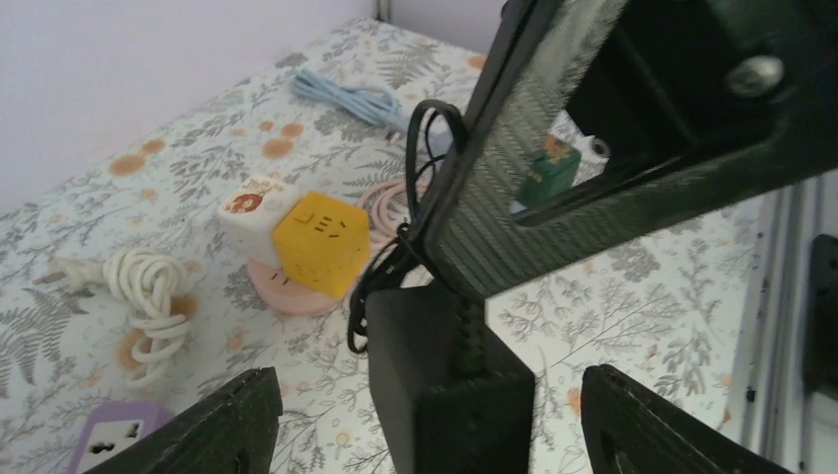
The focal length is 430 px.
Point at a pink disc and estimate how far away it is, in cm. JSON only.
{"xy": [282, 298], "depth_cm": 37.6}
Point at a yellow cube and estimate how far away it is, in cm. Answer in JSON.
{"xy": [321, 241], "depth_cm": 33.9}
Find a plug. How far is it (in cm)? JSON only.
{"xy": [450, 405], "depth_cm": 8.0}
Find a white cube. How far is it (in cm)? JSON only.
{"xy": [253, 202], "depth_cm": 36.3}
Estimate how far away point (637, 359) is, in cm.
37.6
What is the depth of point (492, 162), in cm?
7.4
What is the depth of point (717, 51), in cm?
7.6
